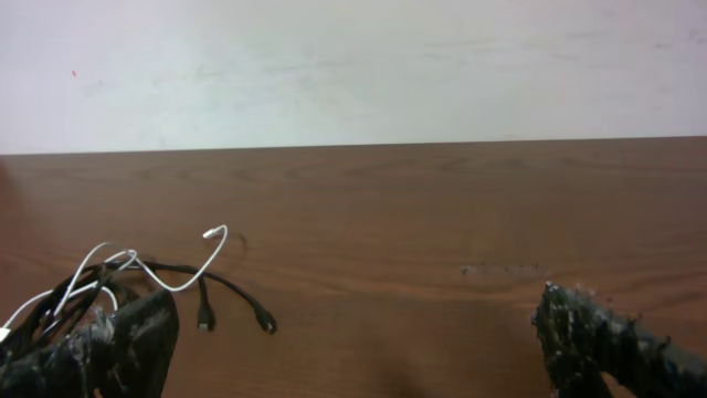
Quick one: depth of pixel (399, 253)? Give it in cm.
Maybe 37.4cm.
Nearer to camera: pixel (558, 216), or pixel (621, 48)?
Pixel (558, 216), by the look of it.
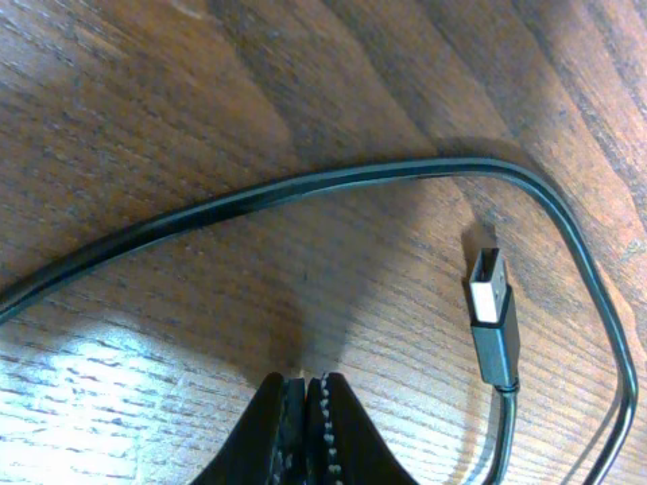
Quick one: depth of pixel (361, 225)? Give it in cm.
Maybe 8.8cm.
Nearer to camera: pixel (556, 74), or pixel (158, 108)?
Pixel (158, 108), by the look of it.
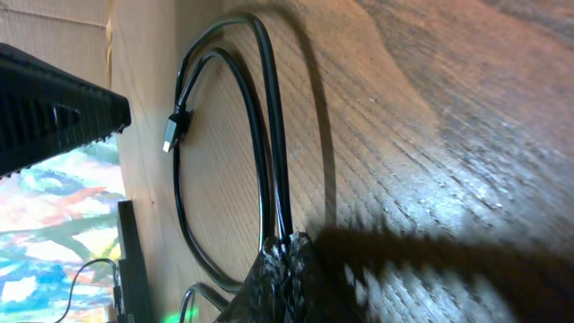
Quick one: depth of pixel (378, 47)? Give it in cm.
Maybe 6.7cm.
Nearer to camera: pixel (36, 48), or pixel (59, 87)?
Pixel (59, 87), by the look of it.
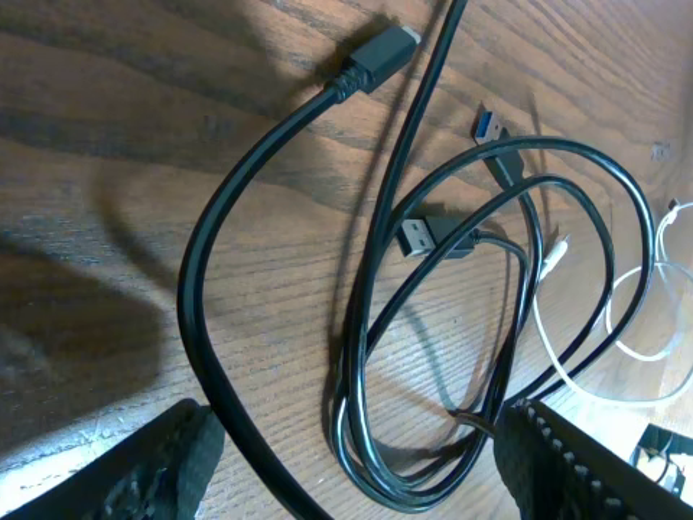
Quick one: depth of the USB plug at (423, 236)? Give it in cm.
Maybe 16.1cm.
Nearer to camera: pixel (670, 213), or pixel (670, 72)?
Pixel (670, 72), by the look of it.
